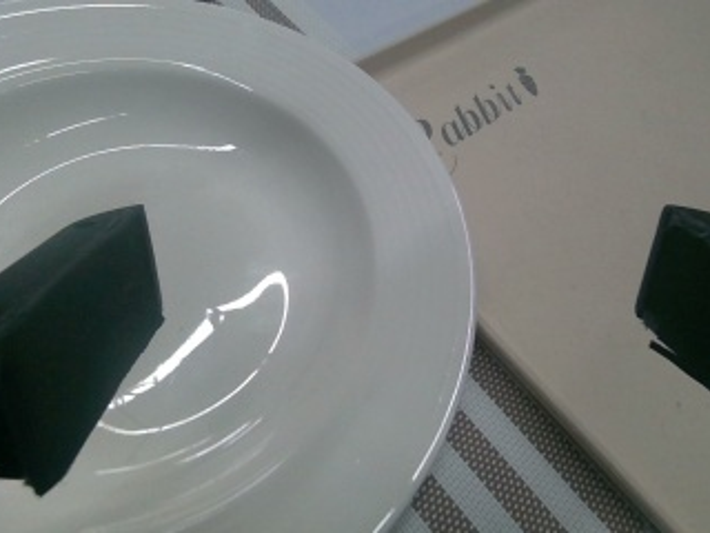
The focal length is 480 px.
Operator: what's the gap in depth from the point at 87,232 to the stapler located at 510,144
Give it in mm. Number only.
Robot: Can't see any stapler
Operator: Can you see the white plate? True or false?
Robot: True
